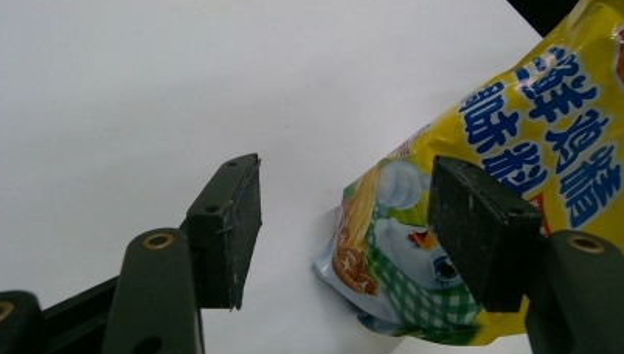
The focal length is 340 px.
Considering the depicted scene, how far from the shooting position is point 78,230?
0.555ft

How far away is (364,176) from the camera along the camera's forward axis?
0.195m

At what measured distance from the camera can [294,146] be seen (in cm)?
24.6

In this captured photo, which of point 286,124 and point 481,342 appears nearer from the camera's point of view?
point 481,342

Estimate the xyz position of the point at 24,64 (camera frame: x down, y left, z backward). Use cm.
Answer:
(-6.8, 17.5, -20.1)

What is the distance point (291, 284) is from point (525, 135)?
5.51 inches

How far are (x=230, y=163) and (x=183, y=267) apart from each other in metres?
0.044

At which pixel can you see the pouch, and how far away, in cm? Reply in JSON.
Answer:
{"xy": [558, 129], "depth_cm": 12.5}

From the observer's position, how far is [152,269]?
62 millimetres

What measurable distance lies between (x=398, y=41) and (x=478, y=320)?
320 millimetres

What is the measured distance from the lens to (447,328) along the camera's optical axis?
5.53 inches

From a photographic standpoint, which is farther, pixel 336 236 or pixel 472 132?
pixel 336 236

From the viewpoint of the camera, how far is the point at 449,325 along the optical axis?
139 millimetres

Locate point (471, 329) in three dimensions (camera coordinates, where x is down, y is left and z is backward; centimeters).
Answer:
(5.9, -6.1, -12.9)

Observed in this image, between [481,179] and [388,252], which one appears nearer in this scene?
[481,179]

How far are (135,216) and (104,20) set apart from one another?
0.504ft

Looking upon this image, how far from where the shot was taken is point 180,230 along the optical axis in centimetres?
7.4

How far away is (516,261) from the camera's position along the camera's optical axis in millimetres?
71
